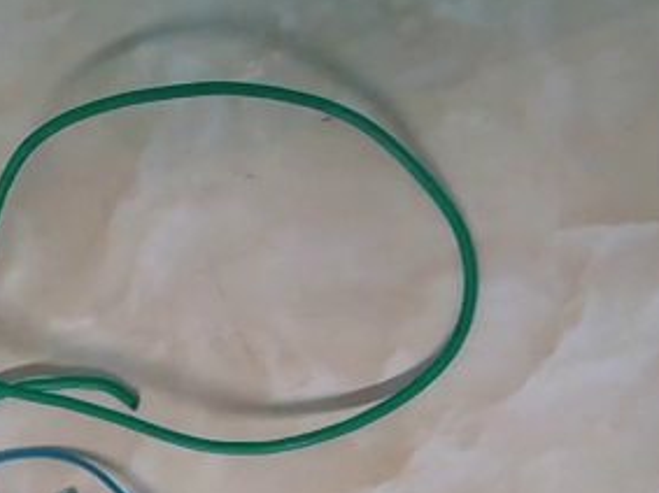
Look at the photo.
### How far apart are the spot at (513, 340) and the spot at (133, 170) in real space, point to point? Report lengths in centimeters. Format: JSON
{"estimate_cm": 10.0}

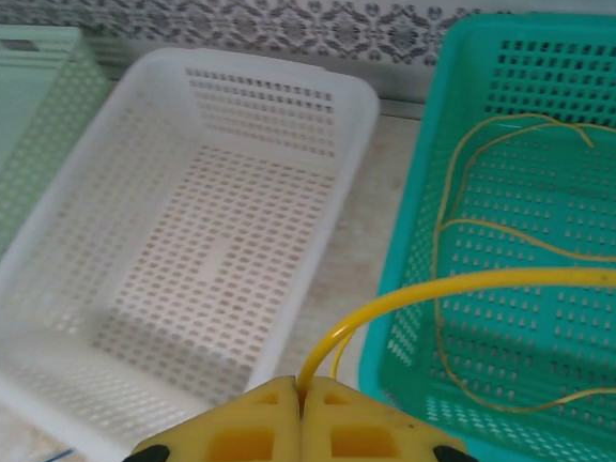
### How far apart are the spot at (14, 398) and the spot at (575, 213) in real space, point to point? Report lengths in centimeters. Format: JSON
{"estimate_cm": 49.2}

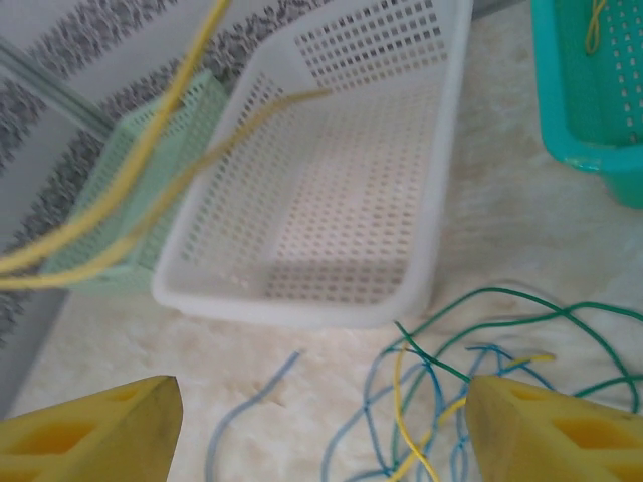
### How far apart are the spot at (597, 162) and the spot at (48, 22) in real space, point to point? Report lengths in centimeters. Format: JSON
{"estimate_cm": 78.4}

